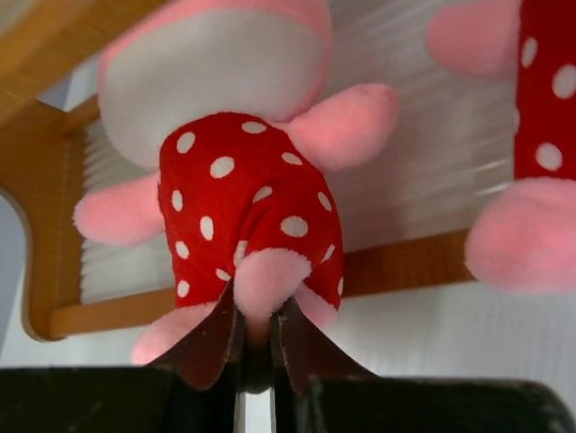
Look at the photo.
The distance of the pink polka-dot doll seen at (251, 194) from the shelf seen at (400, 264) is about 7.8 centimetres.
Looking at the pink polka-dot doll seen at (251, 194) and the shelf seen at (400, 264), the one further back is the shelf.
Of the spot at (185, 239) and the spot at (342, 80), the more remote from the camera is the spot at (342, 80).
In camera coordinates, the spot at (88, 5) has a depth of 7.7 centimetres.
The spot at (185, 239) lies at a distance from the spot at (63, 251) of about 23.0 centimetres.
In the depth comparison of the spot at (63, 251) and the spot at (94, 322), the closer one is the spot at (94, 322).
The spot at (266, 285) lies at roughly 11.6 centimetres from the camera.
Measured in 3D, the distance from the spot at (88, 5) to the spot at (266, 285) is 7.7 centimetres.
